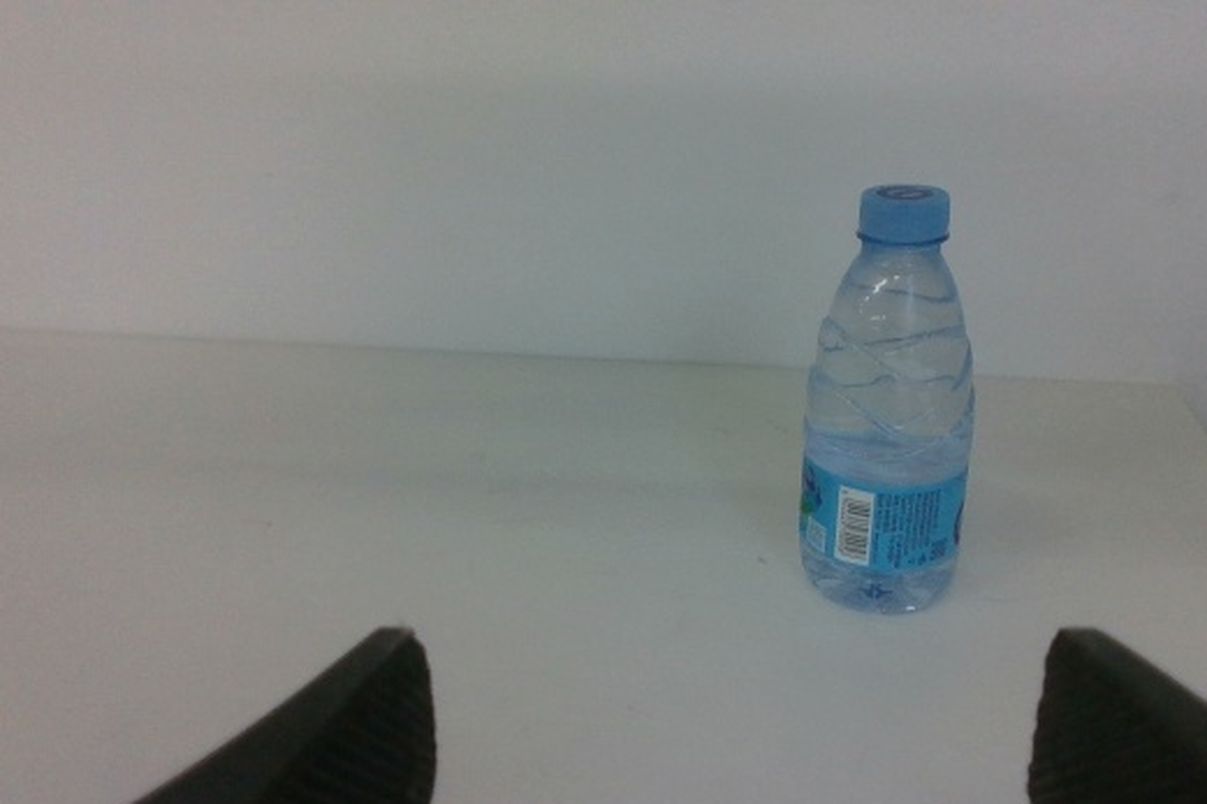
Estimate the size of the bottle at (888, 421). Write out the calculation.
True size ≈ 16.4 cm
Opposite edges: (876, 611), (904, 185)
Size in pixels = √((904 − 876)² + (611 − 185)²) = 427 px
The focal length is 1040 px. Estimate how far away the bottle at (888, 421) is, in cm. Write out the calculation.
Distance from the camera = focal length × true size ÷ size in pixels = 1040 × 16.4 ÷ 427 = 39.9 cm
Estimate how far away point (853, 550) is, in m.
0.405
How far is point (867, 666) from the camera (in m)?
0.387
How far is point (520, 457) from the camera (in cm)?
54.7
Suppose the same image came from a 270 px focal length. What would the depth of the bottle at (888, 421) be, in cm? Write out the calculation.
Distance from the camera = focal length × true size ÷ size in pixels = 270 × 16.4 ÷ 427 = 10.4 cm
